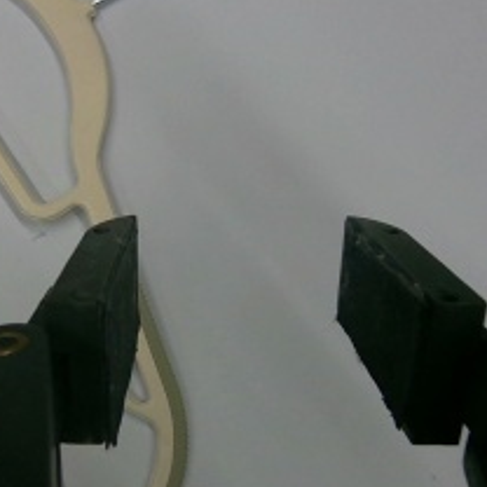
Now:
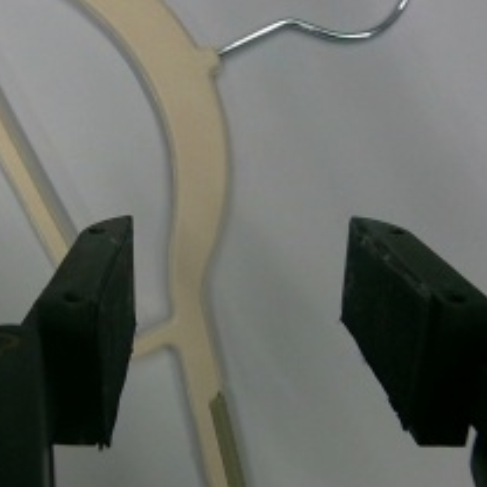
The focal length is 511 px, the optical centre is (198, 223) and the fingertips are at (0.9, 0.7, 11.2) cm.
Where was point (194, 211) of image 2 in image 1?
[86, 103]
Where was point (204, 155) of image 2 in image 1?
[90, 70]
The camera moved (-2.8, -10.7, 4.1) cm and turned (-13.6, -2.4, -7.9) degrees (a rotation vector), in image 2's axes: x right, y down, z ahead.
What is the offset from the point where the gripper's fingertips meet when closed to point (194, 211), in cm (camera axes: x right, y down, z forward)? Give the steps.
Same point in image 1: (86, 103)
Lens distortion: small
Corrected for the turn = (86, 103) rotated by (13.6, 2.4, 7.9) degrees = (127, -48)
Shift in y = -48 − 211 = -259 px
Pixels from centre = -48 − 223 = -271 px
Depth = (focal length × move down − pixels from centre × move ahead) / shift = (511 × (-10.7) − (-271) × 4.1) / (-259) = (-5467.7 − (-1111.1)) / (-259) = -4356.6 / (-259) = 16.8 cm
Right of the camera = (x − centre x) × depth / focal length = (194 − 198) × 16.8 / 511 = -0.1 cm
Down from the camera = (y − centre y) × depth / focal length = (211 − 223) × 16.8 / 511 = -0.4 cm
Offset = (right, down, depth) − fingertips = (-0.1, -0.4, 16.8) − (0.9, 0.7, 11.2) = (-1.0, -1.1, 5.6) cm
Between the fingers? no
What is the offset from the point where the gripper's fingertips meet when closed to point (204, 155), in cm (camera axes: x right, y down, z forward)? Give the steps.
Same point in image 1: (90, 70)
Lens distortion: small
Corrected for the turn = (90, 70) rotated by (13.6, 2.4, 7.9) degrees = (135, -87)
Shift in y = -87 − 155 = -242 px
Pixels from centre = -87 − 223 = -310 px
Depth = (focal length × move down − pixels from centre × move ahead) / shift = (511 × (-10.7) − (-310) × 4.1) / (-242) = (-5467.7 − (-1271)) / (-242) = -4196.7 / (-242) = 17.3 cm
Right of the camera = (x − centre x) × depth / focal length = (204 − 198) × 17.3 / 511 = 0.2 cm
Down from the camera = (y − centre y) × depth / focal length = (155 − 223) × 17.3 / 511 = -2.3 cm
Offset = (right, down, depth) − fingertips = (0.2, -2.3, 17.3) − (0.9, 0.7, 11.2) = (-0.7, -3.0, 6.1) cm
Between the fingers? no
